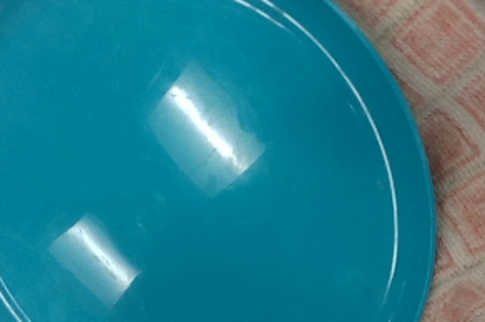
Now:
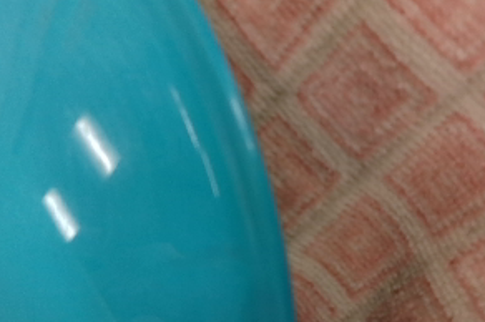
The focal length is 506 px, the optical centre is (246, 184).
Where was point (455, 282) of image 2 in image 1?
[442, 215]
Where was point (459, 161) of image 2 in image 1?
[440, 139]
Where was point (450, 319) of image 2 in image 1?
[440, 238]
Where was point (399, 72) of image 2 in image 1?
[401, 85]
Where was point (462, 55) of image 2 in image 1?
[439, 74]
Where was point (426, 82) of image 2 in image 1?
[418, 91]
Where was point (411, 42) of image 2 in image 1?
[407, 67]
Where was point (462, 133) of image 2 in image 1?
[442, 121]
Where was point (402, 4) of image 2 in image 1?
[401, 45]
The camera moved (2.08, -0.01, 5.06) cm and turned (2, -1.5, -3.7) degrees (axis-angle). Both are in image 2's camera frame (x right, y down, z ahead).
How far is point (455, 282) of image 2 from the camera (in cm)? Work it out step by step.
Match in image 1: (442, 215)
Lens distortion: small
Without the rotation = (442, 215) rotated by (-2, 1.5, 3.7) degrees = (455, 246)
Shift in y = 246 - 282 = -36 px
Pixels from centre = 246 - 184 = 62 px
Depth = (focal length * move down - pixels from centre * move ahead) / shift = (506 * (-0.01) - 62 * 5.06) / (-36) = (-5.06 - 313.72) / (-36) = -318.78 / (-36) = 8.9 cm
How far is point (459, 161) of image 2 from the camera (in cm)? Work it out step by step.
Match in image 1: (440, 139)
Lens distortion: small
Without the rotation = (440, 139) rotated by (-2, 1.5, 3.7) degrees = (457, 169)
Shift in y = 169 - 161 = 8 px, too small to triangulate
Estimated depth ≈ 8.6 cm
